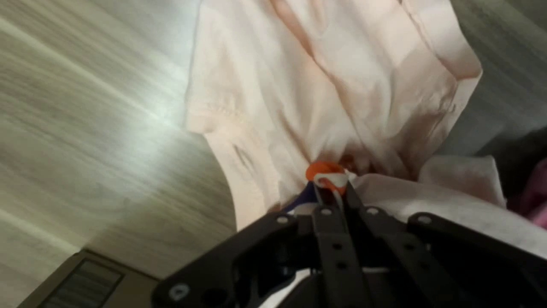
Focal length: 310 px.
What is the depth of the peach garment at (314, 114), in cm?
18.5
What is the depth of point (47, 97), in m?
0.231
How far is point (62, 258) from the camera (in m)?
0.294
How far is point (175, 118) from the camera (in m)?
0.227
